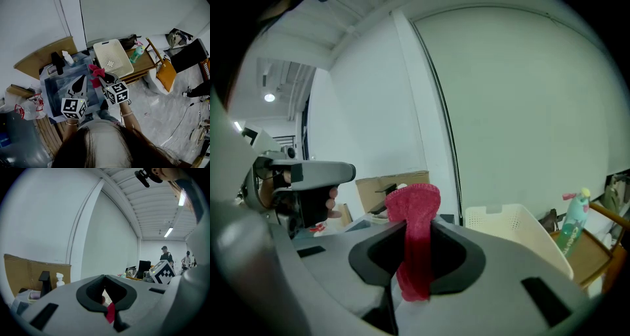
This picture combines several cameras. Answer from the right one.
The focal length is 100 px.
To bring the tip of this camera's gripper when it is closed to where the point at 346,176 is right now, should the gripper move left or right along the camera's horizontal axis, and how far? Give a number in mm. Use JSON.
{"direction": "left", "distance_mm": 87}

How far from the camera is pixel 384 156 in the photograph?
1.817ft

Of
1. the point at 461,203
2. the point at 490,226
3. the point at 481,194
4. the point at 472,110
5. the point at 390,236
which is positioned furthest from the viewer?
the point at 461,203

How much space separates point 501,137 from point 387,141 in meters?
0.650

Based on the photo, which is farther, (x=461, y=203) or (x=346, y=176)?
(x=461, y=203)

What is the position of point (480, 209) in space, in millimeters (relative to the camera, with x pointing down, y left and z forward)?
(168, -256, 368)

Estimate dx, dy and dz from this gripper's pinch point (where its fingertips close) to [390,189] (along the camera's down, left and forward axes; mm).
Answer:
(30, 122, 295)

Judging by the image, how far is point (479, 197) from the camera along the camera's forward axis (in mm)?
559

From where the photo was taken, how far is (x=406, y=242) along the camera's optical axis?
0.087 meters

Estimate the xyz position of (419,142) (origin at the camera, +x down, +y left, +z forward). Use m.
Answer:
(-0.127, 0.008, 0.454)

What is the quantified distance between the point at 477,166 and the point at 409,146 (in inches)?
15.94

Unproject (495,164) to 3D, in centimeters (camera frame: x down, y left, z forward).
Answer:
(-2.7, -43.7, 49.5)

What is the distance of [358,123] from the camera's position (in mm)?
606

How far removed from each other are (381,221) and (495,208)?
0.513 m

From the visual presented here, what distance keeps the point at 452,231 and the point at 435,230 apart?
0.019 m

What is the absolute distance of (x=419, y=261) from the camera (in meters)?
0.083

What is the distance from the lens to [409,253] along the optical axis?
3.32 inches

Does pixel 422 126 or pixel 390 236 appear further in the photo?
pixel 422 126

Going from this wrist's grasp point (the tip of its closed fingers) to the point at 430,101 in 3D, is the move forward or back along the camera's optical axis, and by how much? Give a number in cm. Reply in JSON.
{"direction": "forward", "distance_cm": 27.2}

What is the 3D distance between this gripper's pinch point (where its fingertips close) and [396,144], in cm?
46.3

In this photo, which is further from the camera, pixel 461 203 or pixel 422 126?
pixel 461 203

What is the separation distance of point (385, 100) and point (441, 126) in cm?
38.7

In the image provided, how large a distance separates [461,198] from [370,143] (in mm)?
691

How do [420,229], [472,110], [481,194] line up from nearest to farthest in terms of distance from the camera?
1. [420,229]
2. [472,110]
3. [481,194]

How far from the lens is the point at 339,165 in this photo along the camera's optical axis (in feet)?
0.332

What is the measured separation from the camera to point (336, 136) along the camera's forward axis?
0.759 metres

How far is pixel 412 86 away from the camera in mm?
394
